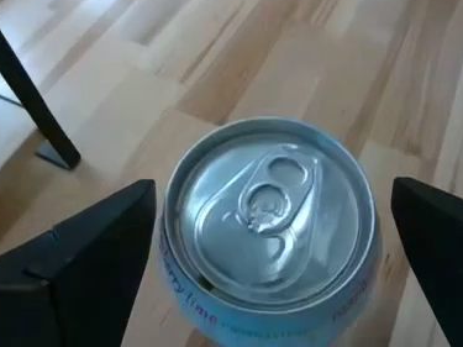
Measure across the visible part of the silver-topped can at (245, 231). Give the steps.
True size ≈ 5.7 cm
Endpoints: (159, 231), (379, 231)
Size in the image = 379 - 159 = 220 px
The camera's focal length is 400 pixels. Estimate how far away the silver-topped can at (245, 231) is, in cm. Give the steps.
Depth = focal length × true size / size in the image = 400 × 5.7 / 220 = 10.4 cm
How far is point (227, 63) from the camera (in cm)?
30.2
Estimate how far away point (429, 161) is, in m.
0.245
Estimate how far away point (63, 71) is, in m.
0.308
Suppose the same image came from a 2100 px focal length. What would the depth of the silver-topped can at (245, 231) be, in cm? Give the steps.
Depth = focal length × true size / size in the image = 2100 × 5.7 / 220 = 54.4 cm
